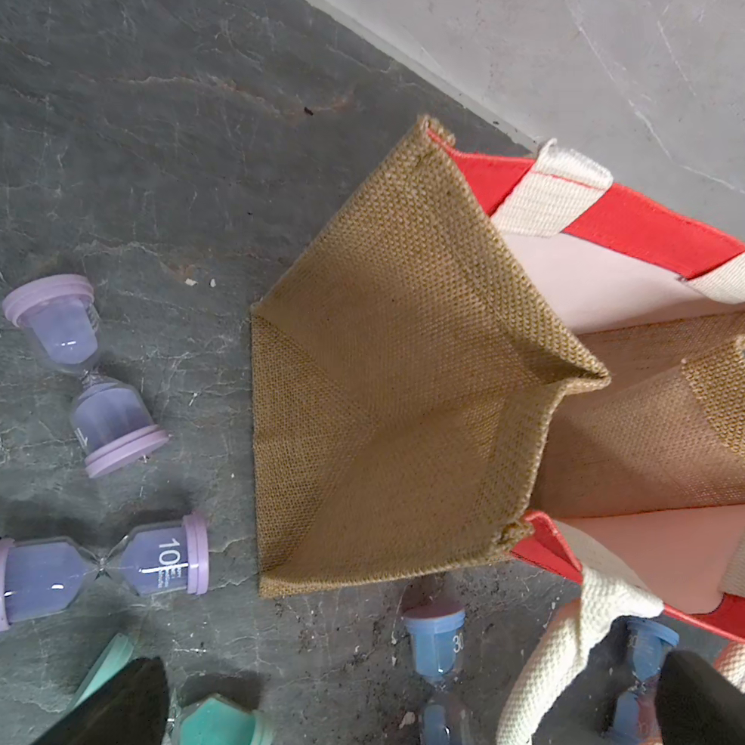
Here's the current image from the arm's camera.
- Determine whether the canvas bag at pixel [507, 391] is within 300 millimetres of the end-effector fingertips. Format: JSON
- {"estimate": true}
